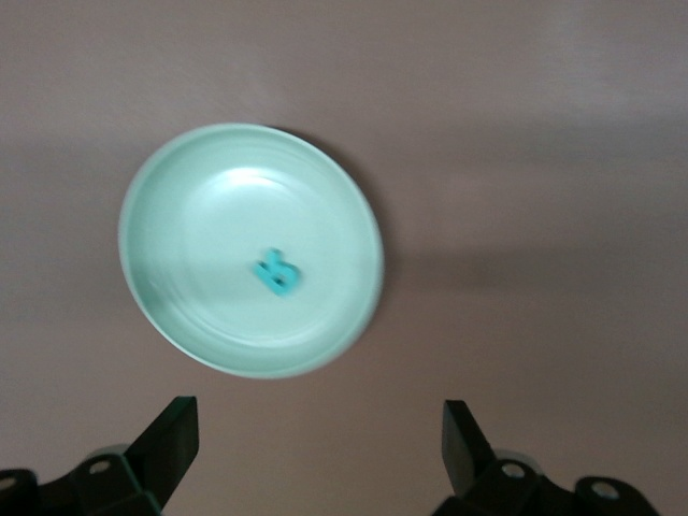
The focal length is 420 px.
<question>Grasp planning: width of the small teal letter @ x=277, y=273?</question>
<answer>33 mm</answer>
<question>From the camera, how far is the small teal letter @ x=277, y=273?</question>
<answer>327 mm</answer>
